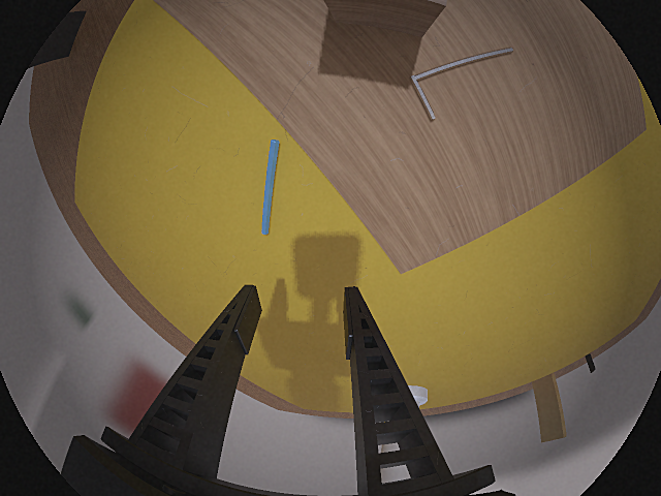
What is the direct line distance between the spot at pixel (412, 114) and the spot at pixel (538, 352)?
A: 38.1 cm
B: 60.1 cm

A

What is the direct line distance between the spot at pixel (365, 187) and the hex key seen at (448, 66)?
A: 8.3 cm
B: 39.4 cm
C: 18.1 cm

A

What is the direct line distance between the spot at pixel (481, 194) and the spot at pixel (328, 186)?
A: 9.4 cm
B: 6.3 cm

A

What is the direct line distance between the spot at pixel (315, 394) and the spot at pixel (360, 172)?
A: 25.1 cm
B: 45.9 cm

B

